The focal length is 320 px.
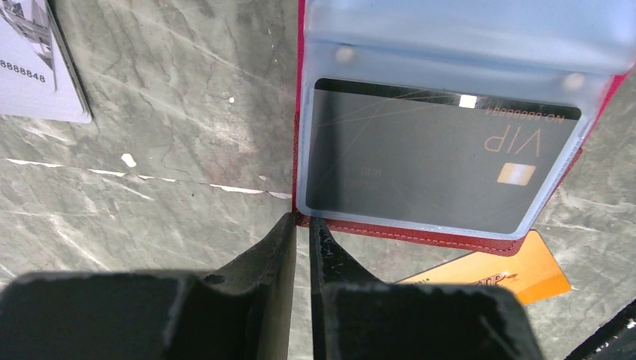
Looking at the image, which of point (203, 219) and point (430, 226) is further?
point (203, 219)

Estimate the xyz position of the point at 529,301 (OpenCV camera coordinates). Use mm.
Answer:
(116, 65, 175)

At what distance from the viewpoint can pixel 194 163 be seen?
0.142 meters

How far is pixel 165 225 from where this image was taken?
16.7 centimetres

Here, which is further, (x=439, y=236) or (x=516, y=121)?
(x=439, y=236)

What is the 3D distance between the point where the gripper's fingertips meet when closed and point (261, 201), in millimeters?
22

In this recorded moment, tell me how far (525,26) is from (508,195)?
0.193 feet

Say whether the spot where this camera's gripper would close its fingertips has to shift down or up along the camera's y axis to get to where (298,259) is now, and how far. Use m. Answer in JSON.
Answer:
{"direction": "down", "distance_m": 0.024}

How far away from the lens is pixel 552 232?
0.145 m

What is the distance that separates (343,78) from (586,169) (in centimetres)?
10.2

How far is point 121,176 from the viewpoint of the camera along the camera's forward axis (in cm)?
15.1

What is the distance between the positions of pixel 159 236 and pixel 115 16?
0.109 m

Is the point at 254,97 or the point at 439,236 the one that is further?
the point at 439,236

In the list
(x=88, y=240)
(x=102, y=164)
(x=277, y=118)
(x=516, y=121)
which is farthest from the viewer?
(x=88, y=240)

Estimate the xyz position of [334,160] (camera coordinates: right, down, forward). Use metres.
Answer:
(0.007, -0.008, 0.120)

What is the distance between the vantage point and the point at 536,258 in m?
0.155

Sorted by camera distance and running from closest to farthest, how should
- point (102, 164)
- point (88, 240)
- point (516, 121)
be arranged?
point (516, 121)
point (102, 164)
point (88, 240)

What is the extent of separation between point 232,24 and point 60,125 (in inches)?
3.61

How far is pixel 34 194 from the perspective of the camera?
0.164 metres

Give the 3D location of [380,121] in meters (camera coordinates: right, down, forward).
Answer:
(0.022, -0.020, 0.110)

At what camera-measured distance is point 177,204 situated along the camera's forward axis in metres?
0.158

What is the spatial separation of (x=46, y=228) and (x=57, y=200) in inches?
1.09

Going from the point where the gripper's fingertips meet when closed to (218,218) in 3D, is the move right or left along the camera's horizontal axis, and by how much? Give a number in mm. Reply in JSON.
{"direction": "left", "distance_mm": 43}

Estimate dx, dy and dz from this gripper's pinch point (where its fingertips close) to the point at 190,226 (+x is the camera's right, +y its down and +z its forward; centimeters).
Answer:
(-5.9, 0.6, 1.7)

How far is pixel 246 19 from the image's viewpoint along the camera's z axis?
10.5cm

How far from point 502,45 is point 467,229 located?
7.1 centimetres

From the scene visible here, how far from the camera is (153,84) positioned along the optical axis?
0.121 m
